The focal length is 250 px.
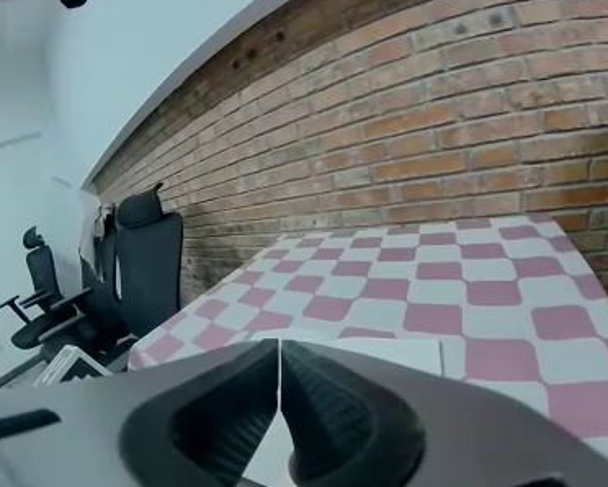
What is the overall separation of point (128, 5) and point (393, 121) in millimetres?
1163

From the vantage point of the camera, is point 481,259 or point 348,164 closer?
point 481,259

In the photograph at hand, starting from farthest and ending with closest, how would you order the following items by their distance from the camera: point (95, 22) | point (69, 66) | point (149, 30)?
point (69, 66), point (95, 22), point (149, 30)

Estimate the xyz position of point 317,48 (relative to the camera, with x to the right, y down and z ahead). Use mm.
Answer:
(48, -522, 547)

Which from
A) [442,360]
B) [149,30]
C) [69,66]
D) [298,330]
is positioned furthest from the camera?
[69,66]

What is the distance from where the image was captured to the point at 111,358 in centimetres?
90.9

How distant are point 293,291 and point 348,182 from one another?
14.15 inches

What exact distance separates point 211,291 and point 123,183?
152.7 cm

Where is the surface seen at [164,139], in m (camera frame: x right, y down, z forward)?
(-0.694, -0.511, 1.045)

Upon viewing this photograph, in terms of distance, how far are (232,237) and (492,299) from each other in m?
0.966

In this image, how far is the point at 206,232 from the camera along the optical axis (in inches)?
46.07

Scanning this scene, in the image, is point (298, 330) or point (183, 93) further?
point (183, 93)

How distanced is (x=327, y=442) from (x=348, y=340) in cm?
28.5

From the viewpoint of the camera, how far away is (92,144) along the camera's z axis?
1.272m

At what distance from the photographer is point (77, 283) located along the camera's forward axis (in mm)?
1963

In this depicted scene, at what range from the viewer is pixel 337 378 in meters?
0.080

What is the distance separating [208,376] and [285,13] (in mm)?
830

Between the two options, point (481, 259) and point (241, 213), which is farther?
point (241, 213)

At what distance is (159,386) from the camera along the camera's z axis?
0.065 metres

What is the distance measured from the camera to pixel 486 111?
0.446 metres

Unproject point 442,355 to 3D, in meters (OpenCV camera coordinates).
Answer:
(0.174, 0.142, 0.284)

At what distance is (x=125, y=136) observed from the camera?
1094 millimetres

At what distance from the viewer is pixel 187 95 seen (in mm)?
844
